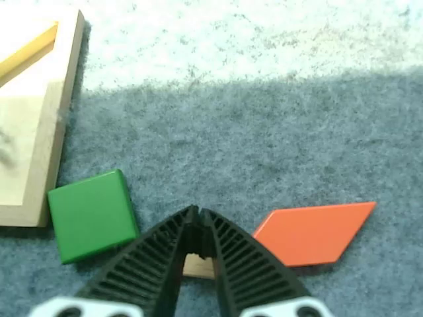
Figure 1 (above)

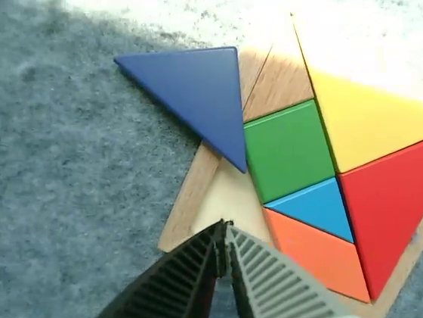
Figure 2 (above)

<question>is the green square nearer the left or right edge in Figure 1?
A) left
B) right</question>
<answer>A</answer>
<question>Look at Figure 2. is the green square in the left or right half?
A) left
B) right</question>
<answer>B</answer>
